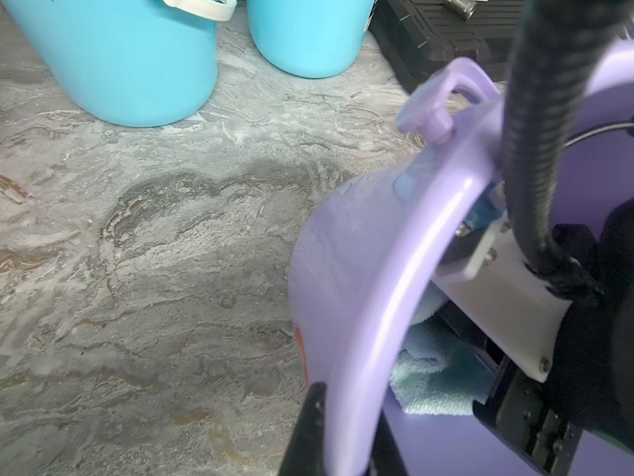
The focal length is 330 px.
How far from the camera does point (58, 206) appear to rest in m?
0.329

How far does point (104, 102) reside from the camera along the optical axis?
13.10 inches

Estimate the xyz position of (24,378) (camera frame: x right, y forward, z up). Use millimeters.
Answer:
(-222, 278, -100)

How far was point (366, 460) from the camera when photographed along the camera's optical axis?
68 mm

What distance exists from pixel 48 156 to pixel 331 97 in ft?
1.045

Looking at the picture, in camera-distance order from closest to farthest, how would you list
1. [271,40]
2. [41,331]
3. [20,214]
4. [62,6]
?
1. [62,6]
2. [41,331]
3. [20,214]
4. [271,40]

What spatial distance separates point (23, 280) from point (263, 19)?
1.129ft

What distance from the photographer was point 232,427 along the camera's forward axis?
27.5 cm

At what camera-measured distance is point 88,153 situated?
353mm

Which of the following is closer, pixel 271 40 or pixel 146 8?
pixel 146 8

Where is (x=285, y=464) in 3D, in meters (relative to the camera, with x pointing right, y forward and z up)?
(-0.006, 0.066, -0.040)

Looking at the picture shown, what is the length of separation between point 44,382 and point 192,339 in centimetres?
10.6

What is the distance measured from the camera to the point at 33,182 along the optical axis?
0.337m

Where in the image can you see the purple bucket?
(374, 306)

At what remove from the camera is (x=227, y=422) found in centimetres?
27.6

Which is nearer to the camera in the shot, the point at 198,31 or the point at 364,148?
the point at 198,31

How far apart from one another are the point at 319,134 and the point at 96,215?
24.9 centimetres

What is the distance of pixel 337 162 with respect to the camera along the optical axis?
0.396m
